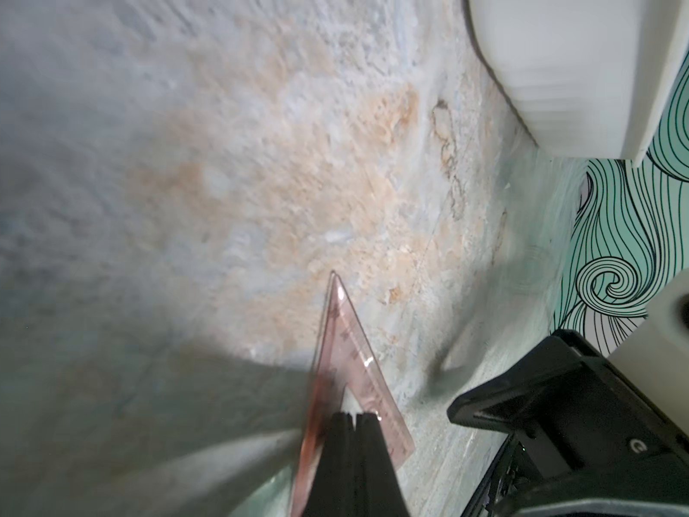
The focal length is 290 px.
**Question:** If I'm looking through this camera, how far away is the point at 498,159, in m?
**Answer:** 0.177 metres

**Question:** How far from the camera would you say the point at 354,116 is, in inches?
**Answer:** 3.2 inches

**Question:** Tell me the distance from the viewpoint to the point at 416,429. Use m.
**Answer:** 0.155 metres

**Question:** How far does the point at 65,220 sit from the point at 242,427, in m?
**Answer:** 0.055 metres

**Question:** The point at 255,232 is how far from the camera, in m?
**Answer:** 0.065 metres

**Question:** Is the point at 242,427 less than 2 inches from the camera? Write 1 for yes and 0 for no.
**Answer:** 0

